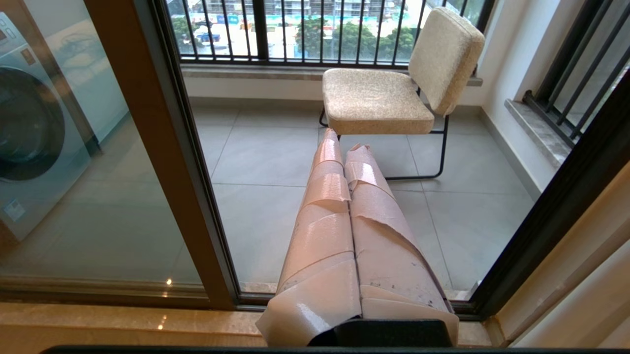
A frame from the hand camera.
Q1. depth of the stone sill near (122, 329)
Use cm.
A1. 109.3 cm.

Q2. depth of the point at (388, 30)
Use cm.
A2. 207.8 cm.

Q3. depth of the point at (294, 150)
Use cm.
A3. 195.1 cm.

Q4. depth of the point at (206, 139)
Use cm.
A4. 200.0 cm.

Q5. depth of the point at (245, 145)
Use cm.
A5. 197.5 cm.

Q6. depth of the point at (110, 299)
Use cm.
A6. 113.5 cm.

